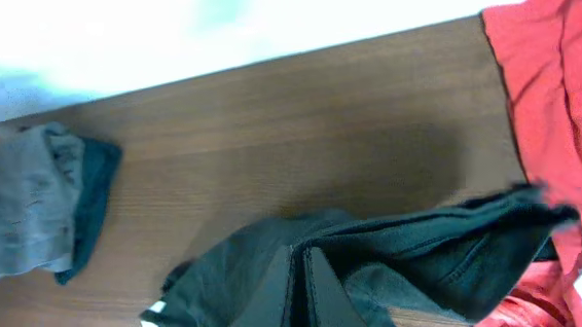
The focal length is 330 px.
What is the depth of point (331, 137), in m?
0.50
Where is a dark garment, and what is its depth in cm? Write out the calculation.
Location: (101, 160)
Edges: (75, 274), (102, 142)
Apparent span = sqrt((102 - 75)**2 + (274 - 142)**2) = 135 px
Physical span ~ 24.4 cm
Distance from the camera = focal length * physical span / apparent span = 330 * 24.4 / 135 = 59.6 cm
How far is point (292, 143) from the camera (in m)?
0.52
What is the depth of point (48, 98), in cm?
71.5
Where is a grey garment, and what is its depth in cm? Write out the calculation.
Location: (30, 172)
Edges: (24, 272), (33, 128)
Apparent span = sqrt((33 - 24)**2 + (272 - 128)**2) = 144 px
Physical span ~ 24.9 cm
Distance from the camera = focal length * physical span / apparent span = 330 * 24.9 / 144 = 57.1 cm
